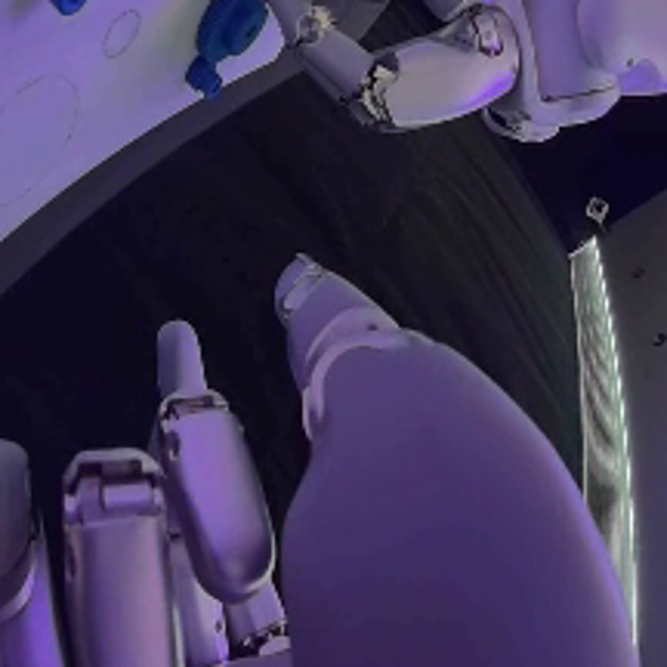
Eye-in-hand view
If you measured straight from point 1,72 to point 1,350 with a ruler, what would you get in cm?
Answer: 18.5cm.
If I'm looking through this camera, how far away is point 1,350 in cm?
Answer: 23.4cm.
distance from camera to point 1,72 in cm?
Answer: 11.5cm.
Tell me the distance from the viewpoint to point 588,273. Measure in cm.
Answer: 273.9cm.
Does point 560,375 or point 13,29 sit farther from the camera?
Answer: Point 560,375.
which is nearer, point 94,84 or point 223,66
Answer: Point 94,84.
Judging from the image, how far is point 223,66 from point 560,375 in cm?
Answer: 218.3cm.
